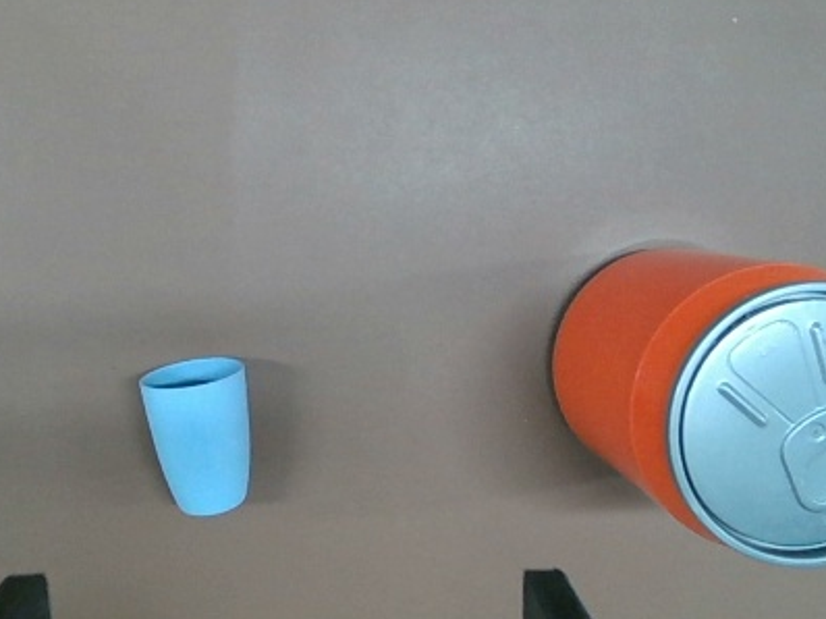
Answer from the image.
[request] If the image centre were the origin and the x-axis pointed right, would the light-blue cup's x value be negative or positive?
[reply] negative
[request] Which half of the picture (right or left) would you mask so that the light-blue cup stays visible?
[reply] right
